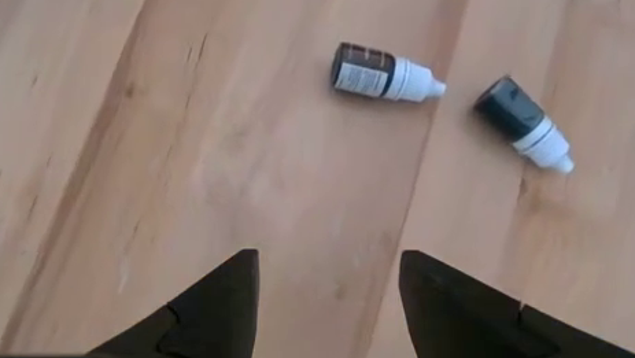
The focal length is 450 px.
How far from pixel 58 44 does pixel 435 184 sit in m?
0.176

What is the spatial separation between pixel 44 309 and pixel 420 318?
0.499ft

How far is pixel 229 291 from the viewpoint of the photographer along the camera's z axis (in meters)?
0.080

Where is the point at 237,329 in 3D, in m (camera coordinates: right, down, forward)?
(-0.015, 0.029, 0.082)

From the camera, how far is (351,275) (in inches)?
7.51

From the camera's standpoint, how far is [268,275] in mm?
185

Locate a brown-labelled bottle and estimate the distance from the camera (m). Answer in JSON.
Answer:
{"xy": [384, 72], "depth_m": 0.191}

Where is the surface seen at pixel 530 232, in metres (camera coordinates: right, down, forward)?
(0.097, 0.025, 0.207)

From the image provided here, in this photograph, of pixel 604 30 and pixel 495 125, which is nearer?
pixel 495 125

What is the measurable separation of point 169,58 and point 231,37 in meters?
0.029

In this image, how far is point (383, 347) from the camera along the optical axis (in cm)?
18.8

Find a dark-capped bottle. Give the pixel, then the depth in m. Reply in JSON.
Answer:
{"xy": [524, 121], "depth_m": 0.196}

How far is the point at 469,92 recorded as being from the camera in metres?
0.214

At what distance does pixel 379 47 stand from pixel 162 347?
17.9cm

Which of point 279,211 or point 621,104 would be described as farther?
point 621,104

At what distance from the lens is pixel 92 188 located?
0.179 metres

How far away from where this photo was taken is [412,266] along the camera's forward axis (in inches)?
3.87

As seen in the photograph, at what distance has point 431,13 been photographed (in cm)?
21.7

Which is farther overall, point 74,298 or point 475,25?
point 475,25
